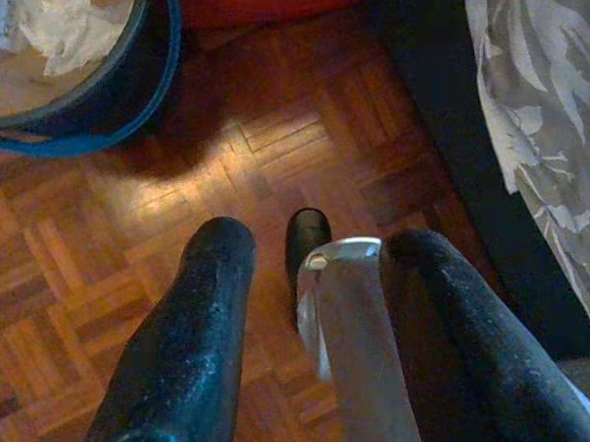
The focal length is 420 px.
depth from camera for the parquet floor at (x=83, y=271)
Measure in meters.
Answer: Looking through the camera, the parquet floor at (x=83, y=271) is about 0.636m away.
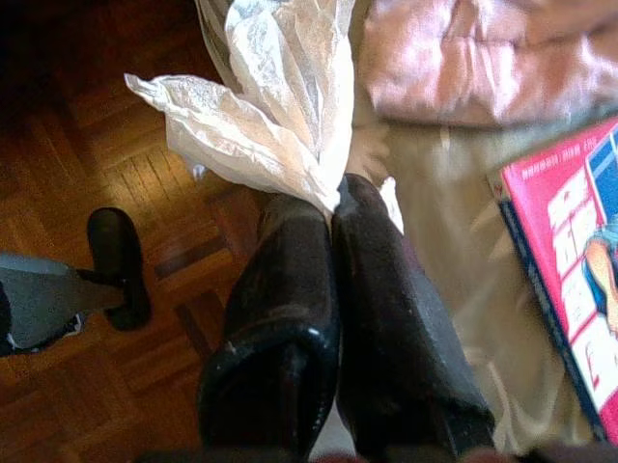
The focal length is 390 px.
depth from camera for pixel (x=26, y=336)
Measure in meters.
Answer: Looking through the camera, pixel (x=26, y=336) is about 0.362m away.
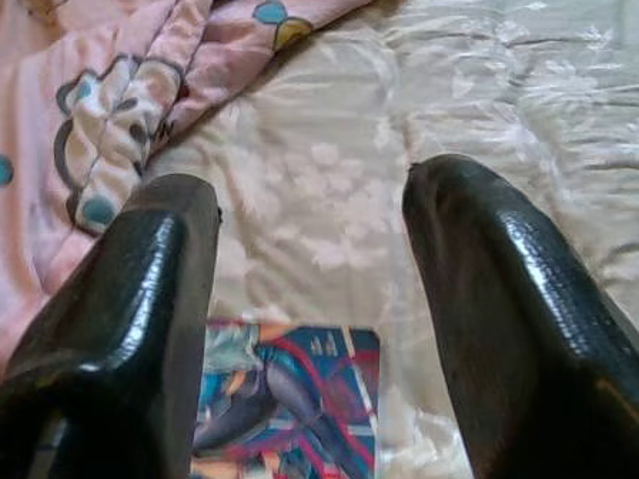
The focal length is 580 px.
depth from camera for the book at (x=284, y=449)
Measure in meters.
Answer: Looking through the camera, the book at (x=284, y=449) is about 0.365m away.
